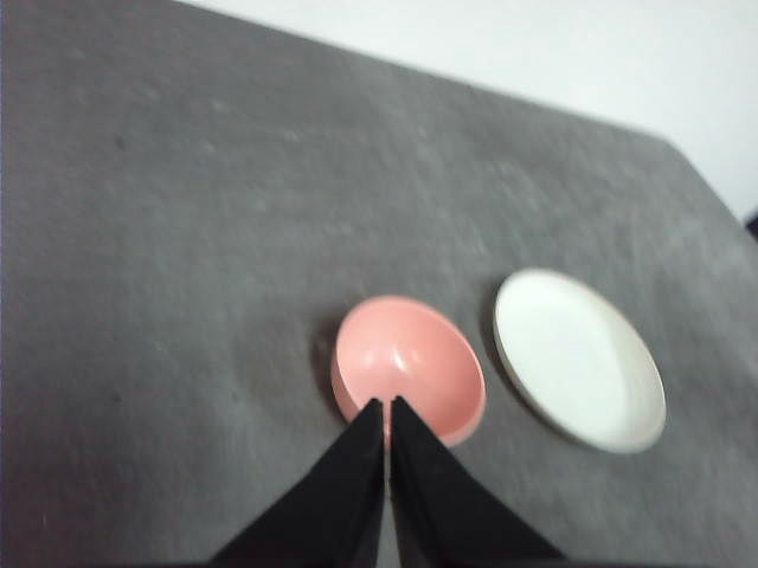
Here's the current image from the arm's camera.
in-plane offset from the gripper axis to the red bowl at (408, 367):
0.6 inches right, 5.9 inches down.
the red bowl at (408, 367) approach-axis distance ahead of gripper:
11.4 inches.
